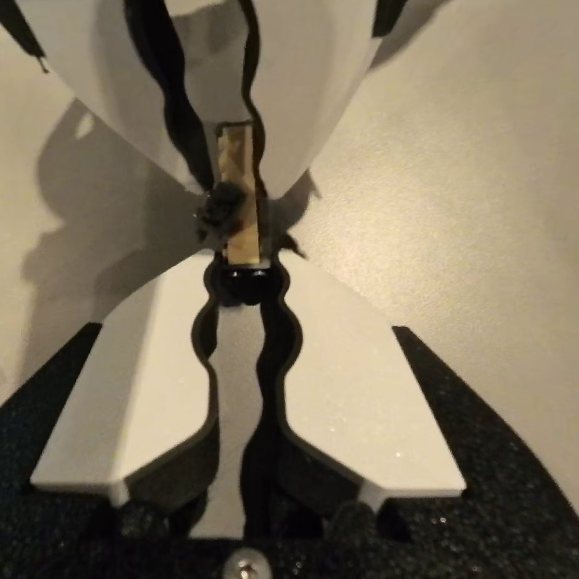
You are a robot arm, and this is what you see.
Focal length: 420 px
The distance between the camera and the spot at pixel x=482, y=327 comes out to 14.4cm.
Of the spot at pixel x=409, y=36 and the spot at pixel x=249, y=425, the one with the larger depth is the spot at pixel x=409, y=36.
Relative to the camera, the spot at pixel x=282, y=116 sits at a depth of 9.4cm.
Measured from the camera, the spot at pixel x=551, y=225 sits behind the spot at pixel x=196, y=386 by 7.6cm.
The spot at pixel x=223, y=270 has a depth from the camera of 12.8cm.
